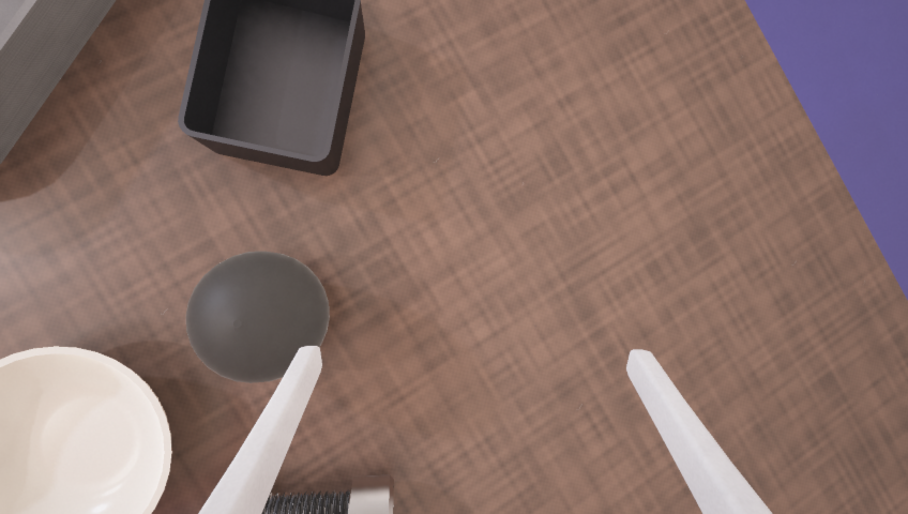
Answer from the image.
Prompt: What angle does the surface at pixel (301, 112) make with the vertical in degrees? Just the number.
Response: 90

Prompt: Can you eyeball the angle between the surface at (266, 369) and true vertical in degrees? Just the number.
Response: 41

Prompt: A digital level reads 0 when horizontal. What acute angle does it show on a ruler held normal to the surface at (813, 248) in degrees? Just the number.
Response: 90

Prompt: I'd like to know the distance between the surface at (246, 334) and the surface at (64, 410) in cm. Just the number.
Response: 11.8

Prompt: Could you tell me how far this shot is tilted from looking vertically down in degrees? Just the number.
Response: 7

